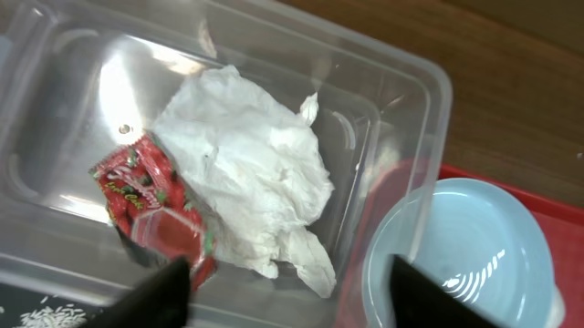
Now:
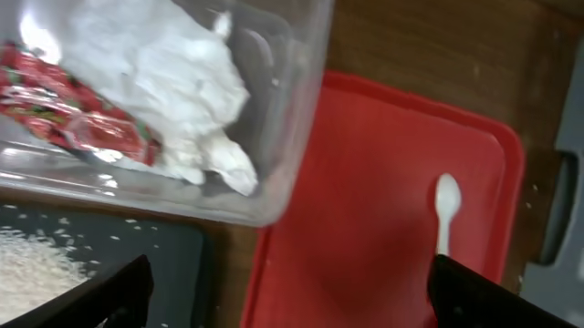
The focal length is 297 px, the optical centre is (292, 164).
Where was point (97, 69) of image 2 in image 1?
[179, 150]
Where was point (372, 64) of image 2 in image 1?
[461, 148]
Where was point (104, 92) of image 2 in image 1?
[186, 175]
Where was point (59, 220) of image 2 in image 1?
hidden
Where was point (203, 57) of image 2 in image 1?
[290, 145]
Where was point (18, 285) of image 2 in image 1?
out of view
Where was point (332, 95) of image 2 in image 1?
hidden
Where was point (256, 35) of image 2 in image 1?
[341, 117]
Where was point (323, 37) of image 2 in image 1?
[439, 145]
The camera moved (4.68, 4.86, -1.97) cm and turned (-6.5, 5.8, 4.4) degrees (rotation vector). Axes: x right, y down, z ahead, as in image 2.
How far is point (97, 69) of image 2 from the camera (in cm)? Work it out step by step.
Match in image 1: (179, 150)
Lens distortion: small
Without the rotation = (179, 150) rotated by (6.5, -5.8, -4.4) degrees = (140, 125)
Parallax in y = 125 − 69 = 56 px
Pixels from centre = 125 − 164 = -39 px
Depth = (focal length × move down − pixels from centre × move ahead) ÷ parallax = (297 × 4.86 − (-39) × (-1.97)) ÷ 56 = (1443.42 − 76.83) ÷ 56 = 1366.59 ÷ 56 = 24.4 cm
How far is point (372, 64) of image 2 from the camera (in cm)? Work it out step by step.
Match in image 1: (461, 148)
Lens distortion: small
Without the rotation = (461, 148) rotated by (6.5, -5.8, -4.4) degrees = (422, 104)
Parallax in x = 422 − 372 = 50 px
Pixels from centre = 422 − 292 = 130 px
Depth = (focal length × move right − pixels from centre × move ahead) ÷ parallax = (297 × 4.68 − 130 × (-1.97)) ÷ 50 = (1389.96 − (-256.1)) ÷ 50 = 1646.06 ÷ 50 = 32.9 cm
